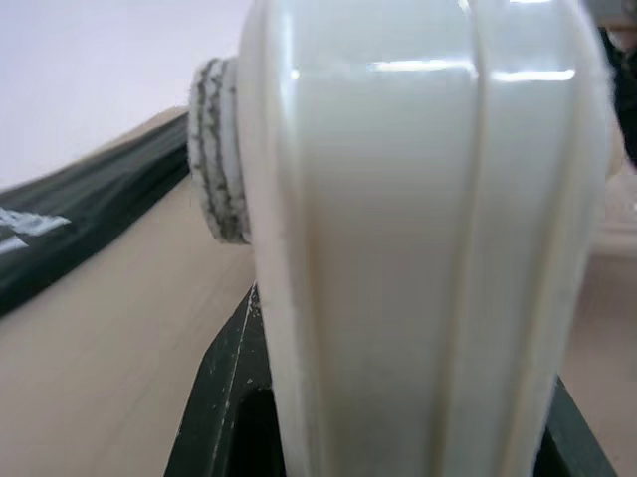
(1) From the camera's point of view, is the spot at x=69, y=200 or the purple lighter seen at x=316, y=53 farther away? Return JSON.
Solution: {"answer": null}
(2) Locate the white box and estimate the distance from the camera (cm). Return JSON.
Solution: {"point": [417, 248], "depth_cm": 5.8}
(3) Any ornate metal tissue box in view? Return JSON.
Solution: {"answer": false}
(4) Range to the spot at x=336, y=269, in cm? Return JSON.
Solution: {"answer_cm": 5.9}
